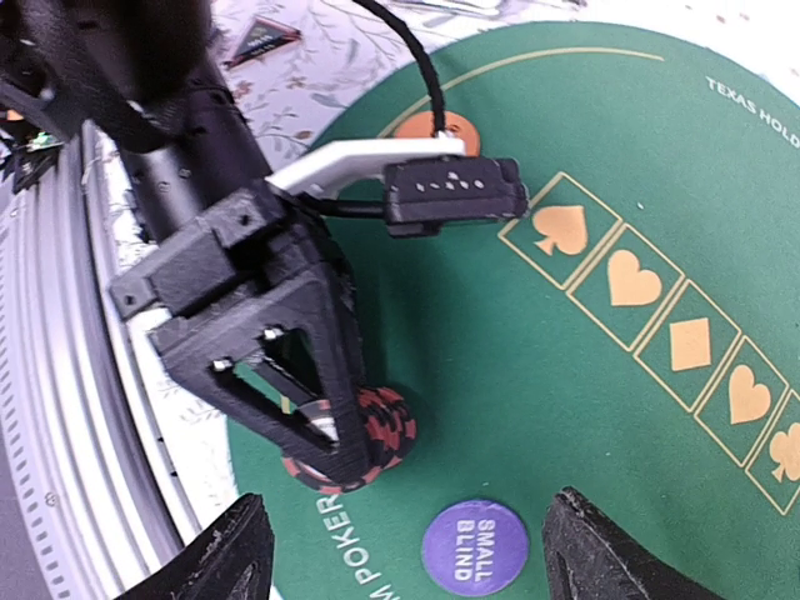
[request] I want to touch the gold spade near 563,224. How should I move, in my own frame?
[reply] 3.2 in to the right, 1.3 in up and 5.6 in forward
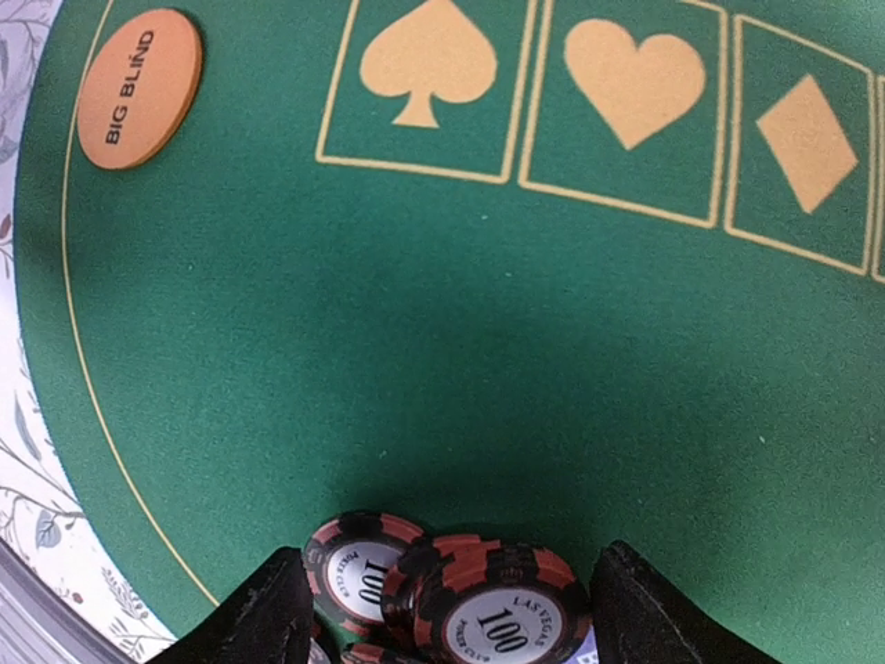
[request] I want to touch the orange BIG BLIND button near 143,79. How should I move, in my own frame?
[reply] 3.3 in to the left, 4.2 in up and 2.2 in forward
